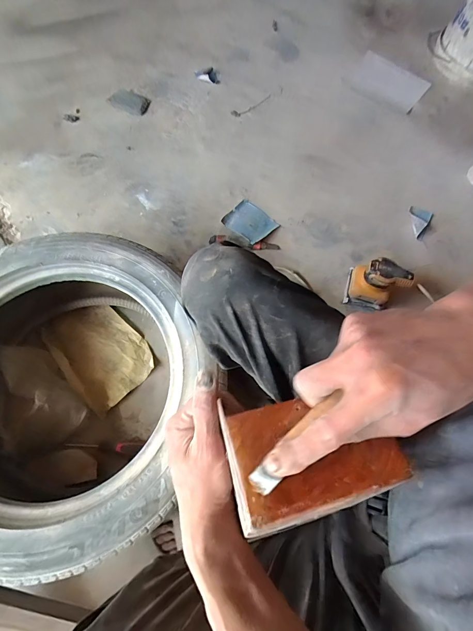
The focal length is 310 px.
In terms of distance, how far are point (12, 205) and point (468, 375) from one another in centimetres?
112.5

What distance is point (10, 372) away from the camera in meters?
0.674

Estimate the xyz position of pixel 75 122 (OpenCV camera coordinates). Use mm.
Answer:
(-521, -624, 1011)

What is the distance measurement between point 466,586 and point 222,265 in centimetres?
32.1

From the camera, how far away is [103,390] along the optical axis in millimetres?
727

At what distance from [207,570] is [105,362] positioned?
0.597m

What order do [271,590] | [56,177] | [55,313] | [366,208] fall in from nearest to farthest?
[271,590] < [55,313] < [56,177] < [366,208]

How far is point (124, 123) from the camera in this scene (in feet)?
3.333

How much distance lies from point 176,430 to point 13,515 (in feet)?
1.364

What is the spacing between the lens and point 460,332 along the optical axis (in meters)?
0.204

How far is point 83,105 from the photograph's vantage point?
3.393 ft

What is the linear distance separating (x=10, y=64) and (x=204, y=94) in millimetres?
678

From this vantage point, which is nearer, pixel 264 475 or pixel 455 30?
pixel 264 475

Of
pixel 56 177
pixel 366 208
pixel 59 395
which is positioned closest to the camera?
pixel 59 395

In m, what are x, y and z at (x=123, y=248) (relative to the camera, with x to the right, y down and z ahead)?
(-0.230, -0.137, 0.636)

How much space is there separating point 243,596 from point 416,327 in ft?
0.782

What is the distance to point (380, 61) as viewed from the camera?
1148mm

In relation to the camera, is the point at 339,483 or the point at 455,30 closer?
the point at 339,483

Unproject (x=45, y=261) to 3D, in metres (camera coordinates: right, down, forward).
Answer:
(-0.376, -0.107, 0.618)

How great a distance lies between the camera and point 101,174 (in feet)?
3.061

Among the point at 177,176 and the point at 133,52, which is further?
the point at 133,52

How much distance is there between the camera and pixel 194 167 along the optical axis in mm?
1019

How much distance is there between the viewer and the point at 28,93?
42.44 inches
